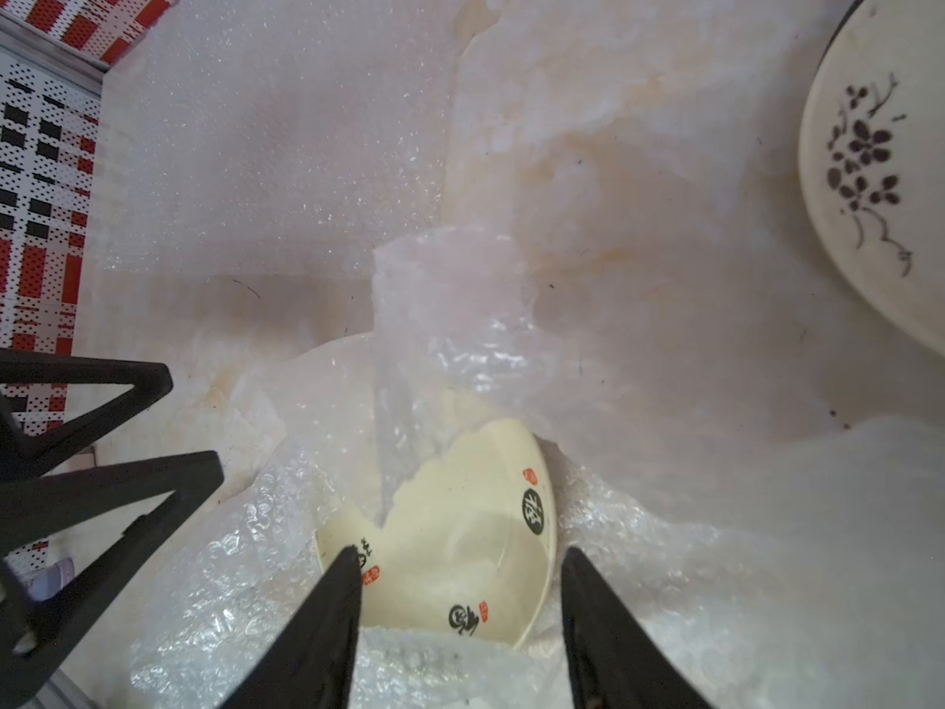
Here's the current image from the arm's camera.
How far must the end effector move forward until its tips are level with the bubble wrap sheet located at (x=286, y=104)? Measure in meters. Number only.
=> 0.316
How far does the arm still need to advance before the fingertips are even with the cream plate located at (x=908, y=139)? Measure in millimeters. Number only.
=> 93
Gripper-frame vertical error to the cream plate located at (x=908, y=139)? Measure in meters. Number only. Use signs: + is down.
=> -0.087
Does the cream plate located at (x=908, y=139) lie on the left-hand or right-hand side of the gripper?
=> right
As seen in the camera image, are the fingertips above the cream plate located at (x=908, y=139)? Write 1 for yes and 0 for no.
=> 0
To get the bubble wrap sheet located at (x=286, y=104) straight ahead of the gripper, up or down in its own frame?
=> up
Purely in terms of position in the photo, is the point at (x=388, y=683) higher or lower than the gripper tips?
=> lower
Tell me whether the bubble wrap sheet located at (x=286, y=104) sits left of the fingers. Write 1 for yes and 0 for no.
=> 1
